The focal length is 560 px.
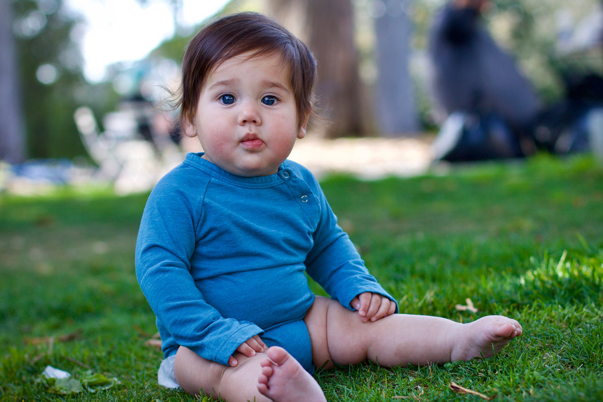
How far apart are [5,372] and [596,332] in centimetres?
217

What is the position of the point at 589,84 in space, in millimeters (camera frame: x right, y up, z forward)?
(4152, 1680, 8065)

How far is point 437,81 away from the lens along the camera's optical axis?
782 cm

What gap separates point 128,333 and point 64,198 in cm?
659

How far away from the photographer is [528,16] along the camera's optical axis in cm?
2485

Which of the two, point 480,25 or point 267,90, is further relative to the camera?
point 480,25

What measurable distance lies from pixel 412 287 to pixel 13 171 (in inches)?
475

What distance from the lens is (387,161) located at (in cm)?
855

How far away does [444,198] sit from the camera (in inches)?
216

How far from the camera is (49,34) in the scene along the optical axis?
26.0 m

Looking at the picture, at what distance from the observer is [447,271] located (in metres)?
2.66

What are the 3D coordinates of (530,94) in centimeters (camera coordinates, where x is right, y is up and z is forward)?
(325, 151, 795)

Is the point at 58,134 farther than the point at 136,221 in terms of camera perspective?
Yes

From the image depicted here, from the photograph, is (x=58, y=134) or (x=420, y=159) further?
(x=58, y=134)

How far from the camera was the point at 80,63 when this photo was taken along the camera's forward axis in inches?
1082

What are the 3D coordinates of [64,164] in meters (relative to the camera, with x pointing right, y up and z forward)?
(-6.53, 1.00, 15.38)

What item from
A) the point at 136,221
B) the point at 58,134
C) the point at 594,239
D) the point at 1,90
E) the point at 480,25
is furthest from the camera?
the point at 58,134

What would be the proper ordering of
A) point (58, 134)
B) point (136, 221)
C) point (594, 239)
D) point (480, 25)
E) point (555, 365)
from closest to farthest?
1. point (555, 365)
2. point (594, 239)
3. point (136, 221)
4. point (480, 25)
5. point (58, 134)

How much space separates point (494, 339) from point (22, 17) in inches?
1125

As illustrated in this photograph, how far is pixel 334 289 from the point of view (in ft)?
6.39

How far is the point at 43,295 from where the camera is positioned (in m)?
3.51

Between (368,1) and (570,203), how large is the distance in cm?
3260

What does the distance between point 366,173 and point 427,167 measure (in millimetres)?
958
